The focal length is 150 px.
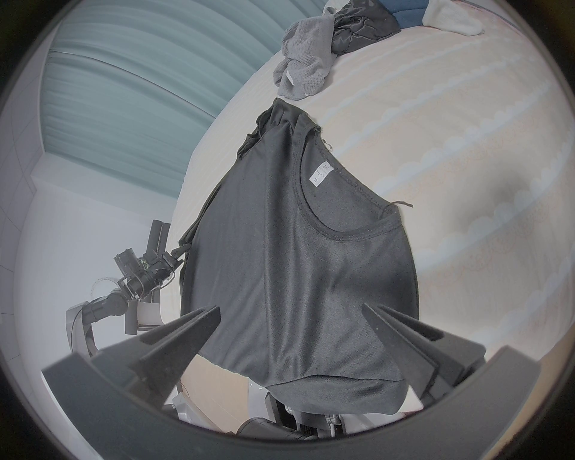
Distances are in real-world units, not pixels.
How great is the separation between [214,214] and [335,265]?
331 millimetres

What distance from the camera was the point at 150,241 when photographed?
5.849ft

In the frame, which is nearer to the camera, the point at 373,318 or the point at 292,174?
the point at 373,318

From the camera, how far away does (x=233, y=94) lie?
1.05m

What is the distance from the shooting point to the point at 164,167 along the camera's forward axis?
163.3 cm

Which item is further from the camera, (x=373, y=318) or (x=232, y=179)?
(x=232, y=179)

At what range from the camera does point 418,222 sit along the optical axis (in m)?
0.10

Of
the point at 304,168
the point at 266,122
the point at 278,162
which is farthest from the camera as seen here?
the point at 266,122

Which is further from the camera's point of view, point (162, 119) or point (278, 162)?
point (162, 119)

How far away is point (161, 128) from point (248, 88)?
1.25 m

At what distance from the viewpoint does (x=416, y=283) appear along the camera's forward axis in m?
0.10

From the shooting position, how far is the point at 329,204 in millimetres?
167

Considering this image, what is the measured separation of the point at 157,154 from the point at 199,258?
1.97 metres

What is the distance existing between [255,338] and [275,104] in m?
0.40

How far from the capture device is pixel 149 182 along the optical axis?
5.833ft

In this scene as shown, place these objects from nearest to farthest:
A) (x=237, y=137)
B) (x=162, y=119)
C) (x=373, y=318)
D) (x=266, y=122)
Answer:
(x=373, y=318), (x=266, y=122), (x=237, y=137), (x=162, y=119)

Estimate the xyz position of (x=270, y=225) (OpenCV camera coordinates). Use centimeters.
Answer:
(-2.2, -0.7, 20.3)

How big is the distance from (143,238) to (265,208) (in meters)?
2.73

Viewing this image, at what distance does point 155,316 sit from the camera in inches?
62.95

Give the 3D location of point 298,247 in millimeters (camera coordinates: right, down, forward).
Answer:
(13, 20, 179)

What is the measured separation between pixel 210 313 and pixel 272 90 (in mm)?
566

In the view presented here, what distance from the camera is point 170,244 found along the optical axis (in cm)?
76.6

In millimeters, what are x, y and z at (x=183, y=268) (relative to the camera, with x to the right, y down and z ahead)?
(-345, 128, 451)
